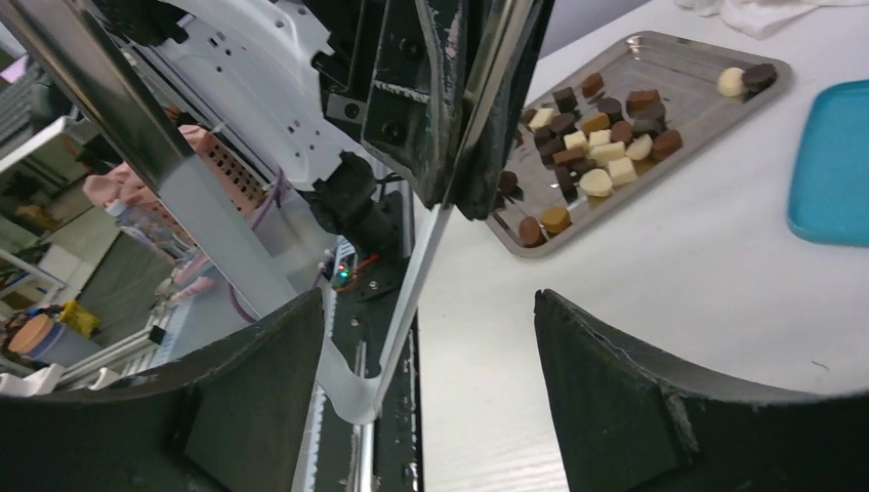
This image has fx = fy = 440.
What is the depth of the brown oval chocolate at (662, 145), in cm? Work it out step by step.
True span ≈ 3.5 cm
Endpoints: (651, 154), (680, 134)
Apparent span = √((680 - 651)² + (154 - 134)²) = 35 px
Distance from the camera = focal length · true span / apparent span = 440 · 3.5 / 35 = 44.0 cm
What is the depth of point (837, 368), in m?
0.289
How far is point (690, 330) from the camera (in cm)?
34.9
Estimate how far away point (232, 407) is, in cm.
8.1
